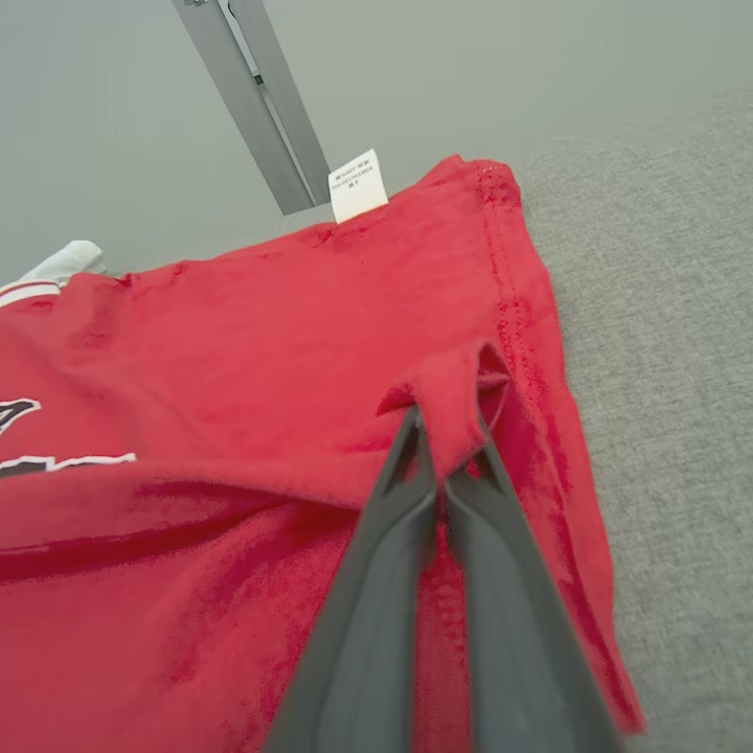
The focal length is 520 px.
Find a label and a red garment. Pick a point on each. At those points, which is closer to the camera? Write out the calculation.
Label: pixel (356, 181), depth ≈ 23.7 cm
Red garment: pixel (63, 605), depth ≈ 13.1 cm
Comparison: 13.1 < 23.7
Closer: red garment
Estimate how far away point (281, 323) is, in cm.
20.1
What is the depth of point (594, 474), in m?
0.13
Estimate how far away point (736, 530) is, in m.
0.11
